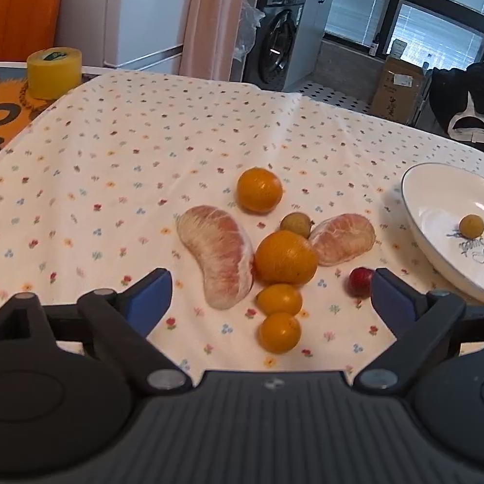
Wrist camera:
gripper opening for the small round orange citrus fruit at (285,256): 4.2 cm
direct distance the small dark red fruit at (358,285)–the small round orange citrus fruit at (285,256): 6.2 cm
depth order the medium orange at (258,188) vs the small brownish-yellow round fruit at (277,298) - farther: the medium orange
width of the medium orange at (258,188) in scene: 3.8 cm
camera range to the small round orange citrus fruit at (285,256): 23.3 cm
